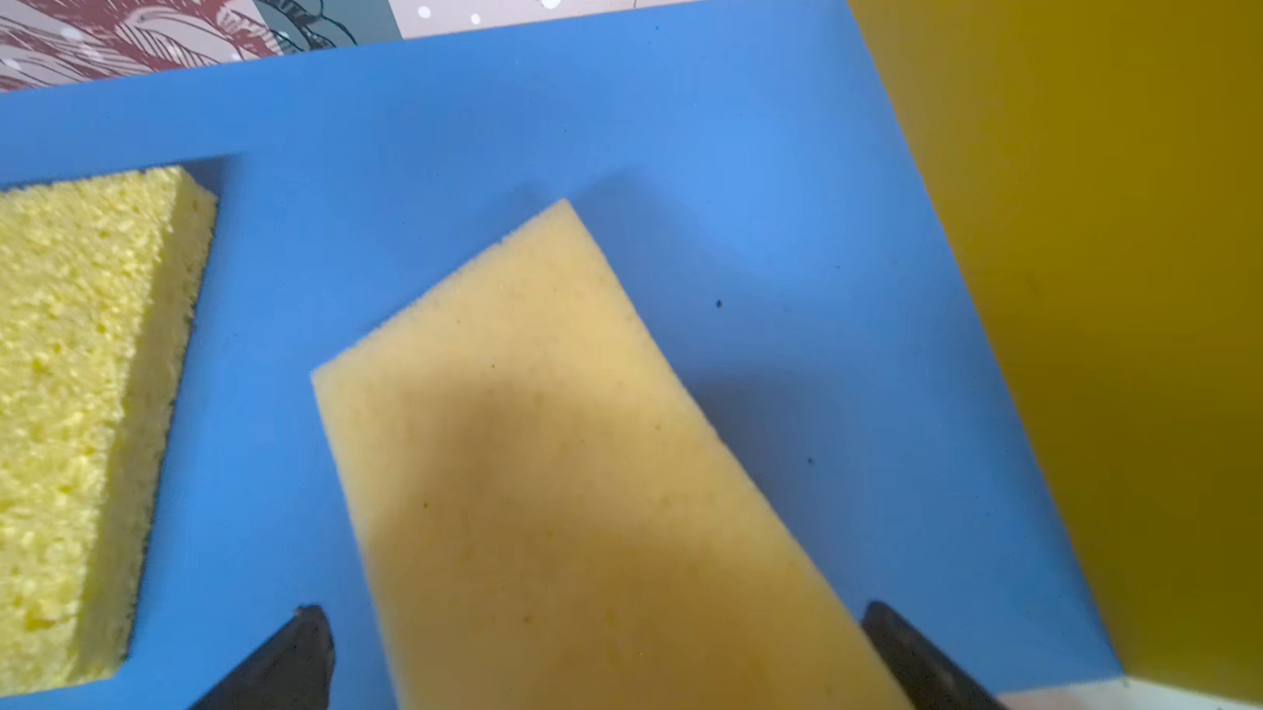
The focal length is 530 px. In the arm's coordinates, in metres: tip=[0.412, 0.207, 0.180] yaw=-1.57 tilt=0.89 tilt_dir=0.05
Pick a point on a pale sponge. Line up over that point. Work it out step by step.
Pale sponge: at (579, 476)
Going straight down, the gripper lands at: (590, 629)
Offset right in the picture ≈ -0.001 m
Offset up in the picture ≈ 0.025 m
Picture right, in the arm's axes = (cos(yaw), sin(yaw)) = (cos(-1.57), sin(-1.57)) = (0.001, -1.000)
Picture up, in the arm's axes = (-sin(yaw), cos(yaw)) = (1.000, 0.001)
Move = offset right · picture right + offset up · picture up = -0.001 · (0.001, -1.000) + 0.025 · (1.000, 0.001) = (0.025, 0.001) m
Goal = tip + move = (0.412, 0.207) + (0.025, 0.001) = (0.437, 0.208) m
Length of the move = √(0.025² + 0.001²) = 0.025 m
Lined up before moving (within 0.02 m)? 0.025 ≥ 0.02, so no
